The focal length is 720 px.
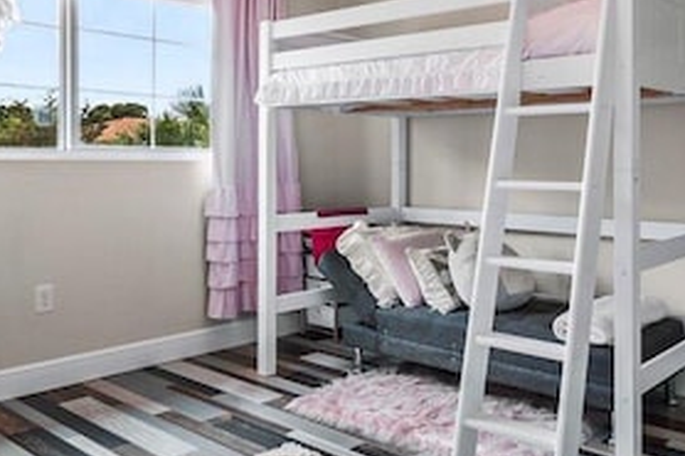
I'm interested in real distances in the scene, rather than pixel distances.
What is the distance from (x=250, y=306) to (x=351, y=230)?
31.2 inches

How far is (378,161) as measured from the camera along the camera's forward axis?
14.5ft

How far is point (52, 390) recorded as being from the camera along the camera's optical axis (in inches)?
138

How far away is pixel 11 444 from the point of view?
291 centimetres

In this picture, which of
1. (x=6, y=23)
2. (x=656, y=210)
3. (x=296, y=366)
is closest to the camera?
(x=6, y=23)

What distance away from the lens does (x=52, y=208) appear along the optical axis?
3.48 m

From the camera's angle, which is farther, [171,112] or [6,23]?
[171,112]

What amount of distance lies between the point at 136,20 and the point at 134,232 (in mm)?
1067

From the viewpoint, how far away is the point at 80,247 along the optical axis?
358 centimetres

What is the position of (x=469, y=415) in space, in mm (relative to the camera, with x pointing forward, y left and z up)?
(2325, -413, -587)

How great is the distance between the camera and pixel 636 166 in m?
2.23

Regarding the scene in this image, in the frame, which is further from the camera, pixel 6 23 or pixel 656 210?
pixel 656 210

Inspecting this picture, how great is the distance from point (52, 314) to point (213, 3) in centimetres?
172

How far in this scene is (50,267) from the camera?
3492 millimetres

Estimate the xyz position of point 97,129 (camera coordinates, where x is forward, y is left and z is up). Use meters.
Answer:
(3.63, 1.17, 0.49)

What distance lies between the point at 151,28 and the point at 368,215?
1.52m

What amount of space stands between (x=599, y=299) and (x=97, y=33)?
266 cm

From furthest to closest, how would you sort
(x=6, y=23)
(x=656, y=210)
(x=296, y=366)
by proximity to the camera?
1. (x=296, y=366)
2. (x=656, y=210)
3. (x=6, y=23)

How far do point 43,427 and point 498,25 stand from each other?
92.6 inches

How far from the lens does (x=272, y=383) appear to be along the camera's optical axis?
139 inches

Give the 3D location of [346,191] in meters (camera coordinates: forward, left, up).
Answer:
(4.55, -0.04, 0.24)

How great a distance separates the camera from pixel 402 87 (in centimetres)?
280
